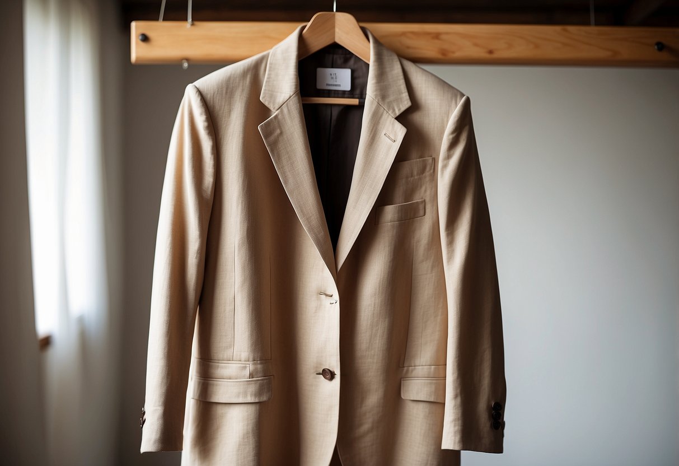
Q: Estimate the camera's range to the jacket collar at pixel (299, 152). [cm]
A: Roughly 124.9 cm.
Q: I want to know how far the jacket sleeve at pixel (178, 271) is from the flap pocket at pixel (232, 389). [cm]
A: Roughly 21.5 cm.
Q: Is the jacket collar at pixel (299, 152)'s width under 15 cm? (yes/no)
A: No.
